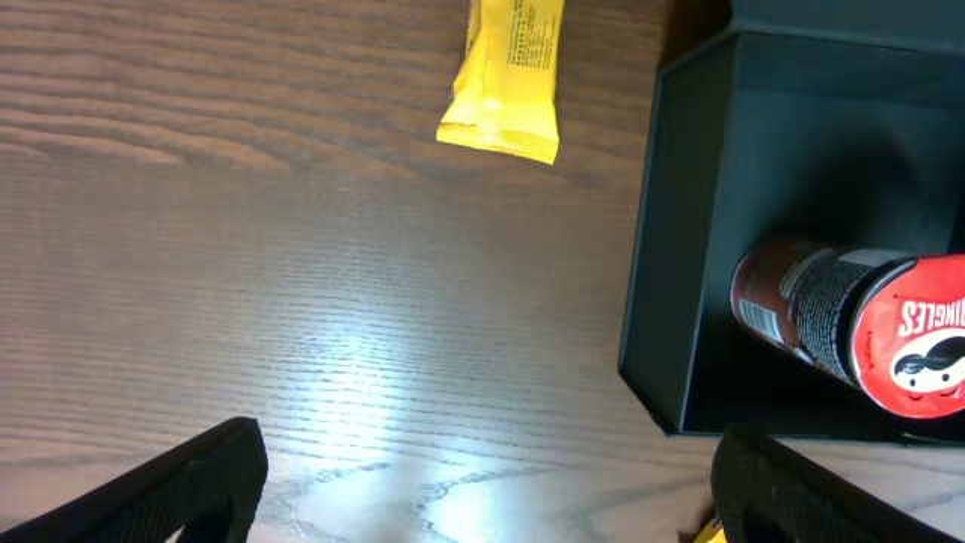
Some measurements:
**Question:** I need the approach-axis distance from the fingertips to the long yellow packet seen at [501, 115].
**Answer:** 19.4 cm

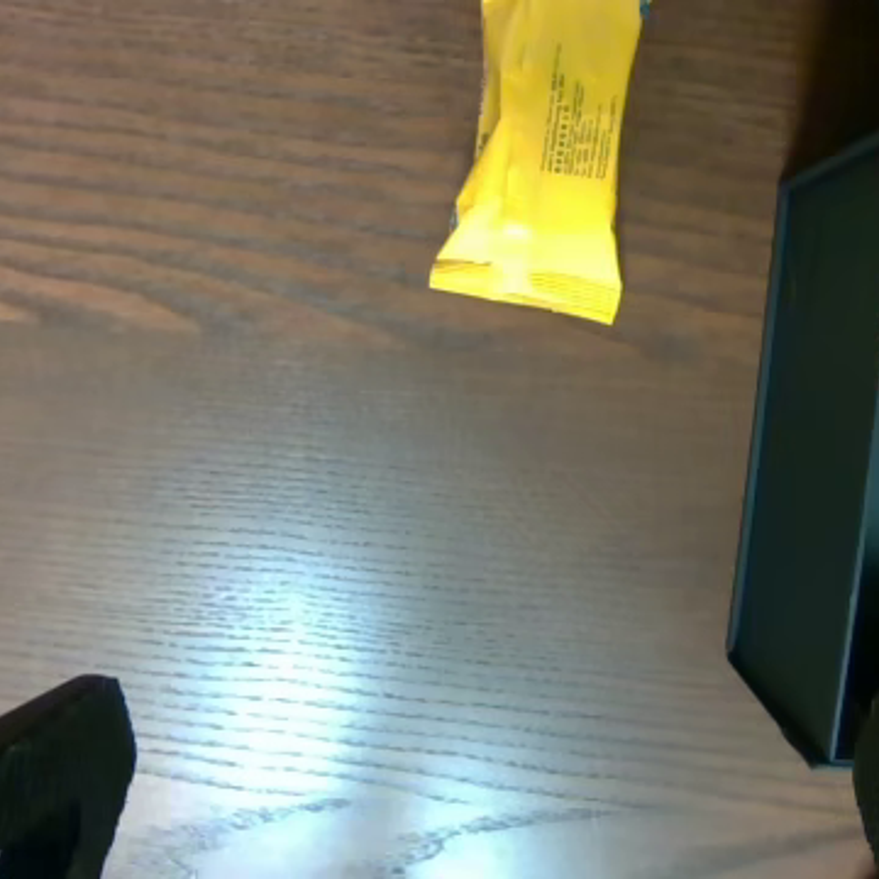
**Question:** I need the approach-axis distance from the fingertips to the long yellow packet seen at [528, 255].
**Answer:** 19.4 cm

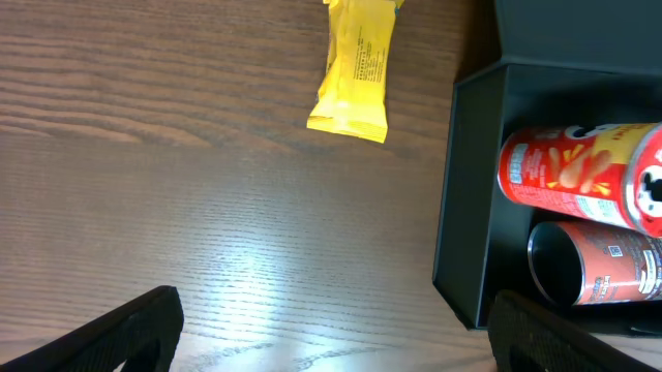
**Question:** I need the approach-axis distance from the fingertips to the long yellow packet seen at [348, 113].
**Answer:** 19.4 cm

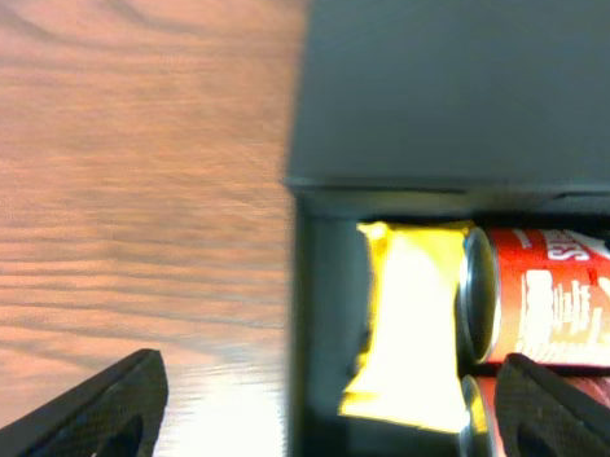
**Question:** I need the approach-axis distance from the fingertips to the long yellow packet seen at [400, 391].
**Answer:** 8.9 cm

